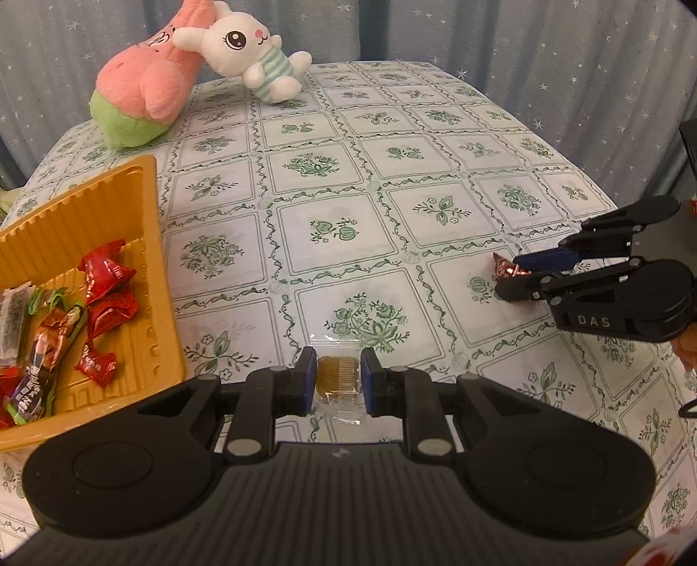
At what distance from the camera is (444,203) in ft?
0.934

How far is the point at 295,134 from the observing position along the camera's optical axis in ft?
1.139

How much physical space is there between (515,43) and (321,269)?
2.492 ft

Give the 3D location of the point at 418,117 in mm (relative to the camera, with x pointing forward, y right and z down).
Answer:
(386, 104, -210)

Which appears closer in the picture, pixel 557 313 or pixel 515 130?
pixel 557 313

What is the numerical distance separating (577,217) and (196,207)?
15.52 inches

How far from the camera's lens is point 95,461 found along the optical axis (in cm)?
4.4

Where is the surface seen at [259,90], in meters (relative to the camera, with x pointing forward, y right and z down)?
(0.381, -0.110, -0.251)

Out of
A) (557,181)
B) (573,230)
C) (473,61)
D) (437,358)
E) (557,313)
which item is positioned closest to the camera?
(557,313)

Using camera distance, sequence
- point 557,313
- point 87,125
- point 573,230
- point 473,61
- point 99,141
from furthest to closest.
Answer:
point 473,61 > point 87,125 > point 99,141 > point 573,230 > point 557,313

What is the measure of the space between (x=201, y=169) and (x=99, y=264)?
0.158m

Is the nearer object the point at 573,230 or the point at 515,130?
the point at 573,230

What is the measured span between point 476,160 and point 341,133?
0.516 feet

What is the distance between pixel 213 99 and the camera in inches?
17.29

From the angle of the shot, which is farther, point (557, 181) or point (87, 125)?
point (87, 125)

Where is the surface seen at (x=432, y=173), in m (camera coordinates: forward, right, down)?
(0.309, 0.094, -0.104)

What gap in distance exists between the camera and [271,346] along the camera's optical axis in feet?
0.659

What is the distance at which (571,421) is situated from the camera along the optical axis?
0.058m

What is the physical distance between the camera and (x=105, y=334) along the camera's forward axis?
0.196 m

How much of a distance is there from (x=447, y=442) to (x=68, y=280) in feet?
1.056

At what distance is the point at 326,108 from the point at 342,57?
0.859 ft

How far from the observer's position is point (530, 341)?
20.1 cm

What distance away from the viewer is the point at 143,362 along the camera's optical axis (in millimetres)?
187
